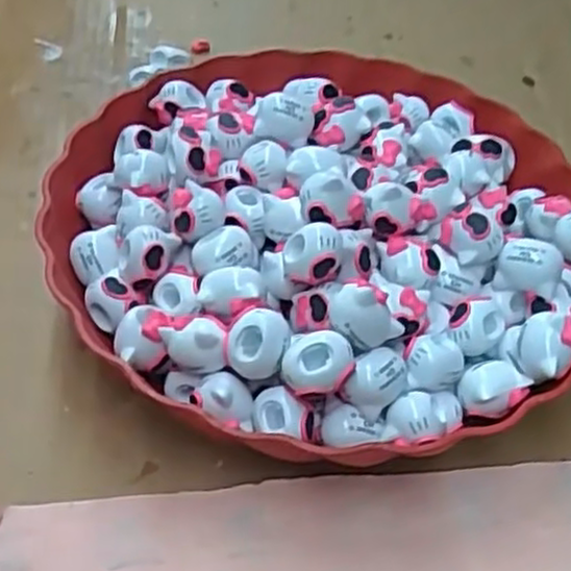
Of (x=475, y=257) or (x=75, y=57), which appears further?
(x=75, y=57)

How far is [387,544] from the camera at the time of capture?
29.1 centimetres

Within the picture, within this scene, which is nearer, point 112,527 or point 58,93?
point 112,527

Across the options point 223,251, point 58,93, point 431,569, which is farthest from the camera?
point 58,93

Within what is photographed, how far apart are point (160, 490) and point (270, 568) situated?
0.053 m

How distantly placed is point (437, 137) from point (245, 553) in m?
0.226

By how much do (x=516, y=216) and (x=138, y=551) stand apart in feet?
0.718

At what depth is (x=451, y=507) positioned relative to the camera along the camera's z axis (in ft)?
1.006

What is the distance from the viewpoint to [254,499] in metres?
0.301

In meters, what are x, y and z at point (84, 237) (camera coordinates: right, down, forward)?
(-0.085, -0.020, 0.338)

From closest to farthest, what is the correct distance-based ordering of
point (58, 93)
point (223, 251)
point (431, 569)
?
point (431, 569), point (223, 251), point (58, 93)

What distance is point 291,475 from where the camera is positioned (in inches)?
12.12

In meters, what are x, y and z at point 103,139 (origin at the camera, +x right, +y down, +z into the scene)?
(-0.086, -0.069, 0.383)

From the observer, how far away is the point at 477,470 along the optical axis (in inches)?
12.47

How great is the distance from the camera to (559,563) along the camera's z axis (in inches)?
11.67

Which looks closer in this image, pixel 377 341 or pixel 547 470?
pixel 377 341

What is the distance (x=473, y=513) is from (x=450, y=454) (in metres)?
0.024

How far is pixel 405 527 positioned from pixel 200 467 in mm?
83

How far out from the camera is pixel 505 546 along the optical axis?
0.298 m

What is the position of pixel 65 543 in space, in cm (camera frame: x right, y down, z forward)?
(-8.1, 9.4, 28.6)

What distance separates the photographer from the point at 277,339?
0.284 meters

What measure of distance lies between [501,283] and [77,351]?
183 millimetres

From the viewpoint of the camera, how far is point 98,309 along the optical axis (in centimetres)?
32.4
